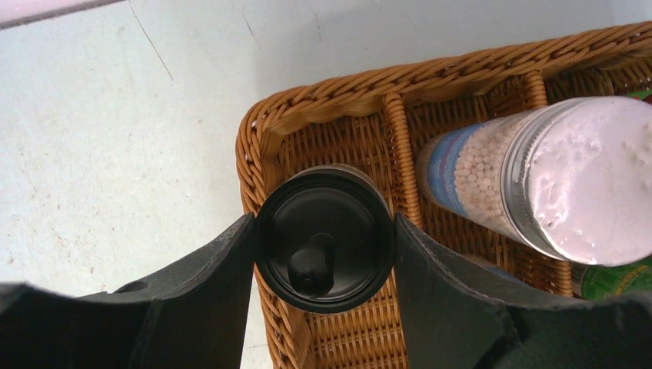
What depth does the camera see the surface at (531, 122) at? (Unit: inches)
Its depth is about 4.7 in.

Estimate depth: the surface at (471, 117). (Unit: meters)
0.255 m from the camera.

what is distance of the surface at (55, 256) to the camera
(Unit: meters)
Somewhere near 0.289 m.

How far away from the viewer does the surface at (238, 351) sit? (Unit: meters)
Somewhere near 0.114 m.

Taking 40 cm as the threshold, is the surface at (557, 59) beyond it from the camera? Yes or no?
No.

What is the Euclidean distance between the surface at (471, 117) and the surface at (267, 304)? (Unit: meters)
My estimate is 0.202 m.

